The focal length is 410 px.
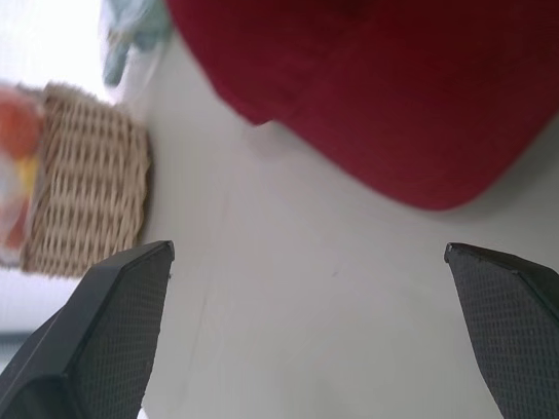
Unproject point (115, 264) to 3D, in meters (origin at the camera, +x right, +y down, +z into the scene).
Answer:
(-0.031, 0.011, 0.077)

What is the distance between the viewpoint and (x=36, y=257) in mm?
430

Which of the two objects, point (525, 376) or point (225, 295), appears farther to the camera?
point (225, 295)

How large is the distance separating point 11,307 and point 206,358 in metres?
0.722

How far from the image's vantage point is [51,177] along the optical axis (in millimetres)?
401

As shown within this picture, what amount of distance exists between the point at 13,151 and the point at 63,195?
0.062 metres

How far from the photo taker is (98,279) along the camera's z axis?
7.1cm

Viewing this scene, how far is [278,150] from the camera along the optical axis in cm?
25.7

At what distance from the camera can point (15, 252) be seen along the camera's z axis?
1.389 feet

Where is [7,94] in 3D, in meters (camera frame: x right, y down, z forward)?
(-0.287, -0.121, 0.423)

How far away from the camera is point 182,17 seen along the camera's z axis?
18.2cm

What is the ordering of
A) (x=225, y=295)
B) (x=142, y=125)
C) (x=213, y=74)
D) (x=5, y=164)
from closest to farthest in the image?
1. (x=213, y=74)
2. (x=225, y=295)
3. (x=5, y=164)
4. (x=142, y=125)

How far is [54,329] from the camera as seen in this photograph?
6.1 cm

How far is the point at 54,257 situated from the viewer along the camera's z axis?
436 millimetres

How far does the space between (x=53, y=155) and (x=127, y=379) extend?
40.2cm

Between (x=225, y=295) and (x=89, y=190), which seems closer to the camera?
(x=225, y=295)

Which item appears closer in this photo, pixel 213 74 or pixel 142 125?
pixel 213 74

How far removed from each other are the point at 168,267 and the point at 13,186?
0.374 metres

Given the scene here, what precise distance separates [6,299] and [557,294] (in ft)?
3.197

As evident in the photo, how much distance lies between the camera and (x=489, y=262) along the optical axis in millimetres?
84

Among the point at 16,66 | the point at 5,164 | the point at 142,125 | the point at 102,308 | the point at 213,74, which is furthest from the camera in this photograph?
the point at 16,66

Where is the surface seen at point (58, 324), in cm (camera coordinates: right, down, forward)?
(-3.5, 1.8, 6.2)

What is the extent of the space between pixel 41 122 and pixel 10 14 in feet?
1.594
